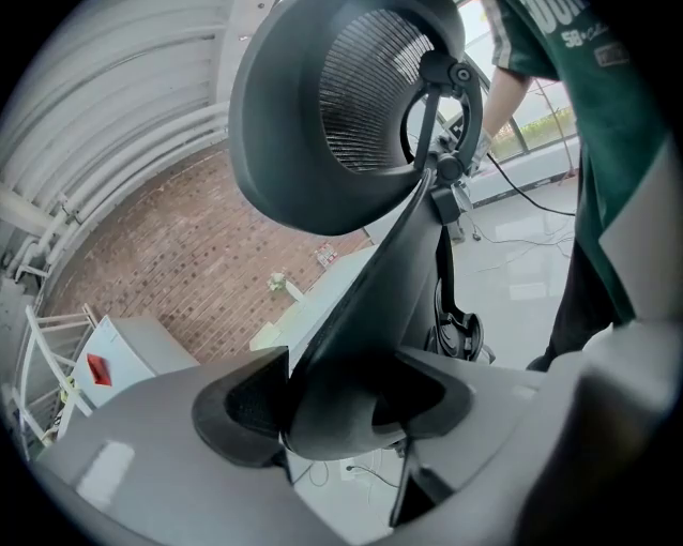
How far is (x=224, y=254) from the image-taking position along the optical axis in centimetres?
116.6

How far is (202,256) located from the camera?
41.97 inches

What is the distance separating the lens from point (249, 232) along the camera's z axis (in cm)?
130.2

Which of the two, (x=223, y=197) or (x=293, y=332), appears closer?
(x=293, y=332)

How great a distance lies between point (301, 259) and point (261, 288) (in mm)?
460

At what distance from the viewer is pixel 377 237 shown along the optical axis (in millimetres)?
1970

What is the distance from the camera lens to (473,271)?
1280 millimetres

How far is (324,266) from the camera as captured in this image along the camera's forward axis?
5.340 ft

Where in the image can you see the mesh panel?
(367, 89)

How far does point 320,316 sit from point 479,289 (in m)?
1.29

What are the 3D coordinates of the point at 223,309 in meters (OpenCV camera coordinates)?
(-0.948, 0.301, 1.112)

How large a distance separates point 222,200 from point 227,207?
8.4cm

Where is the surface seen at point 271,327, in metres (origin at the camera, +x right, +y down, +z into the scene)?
(-0.596, 0.464, 1.279)

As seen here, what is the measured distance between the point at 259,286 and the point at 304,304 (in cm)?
43.2

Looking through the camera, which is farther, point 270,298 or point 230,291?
point 270,298

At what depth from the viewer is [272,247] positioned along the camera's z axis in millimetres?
1400

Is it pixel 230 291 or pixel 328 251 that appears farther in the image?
pixel 328 251

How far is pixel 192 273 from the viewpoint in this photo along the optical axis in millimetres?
1006
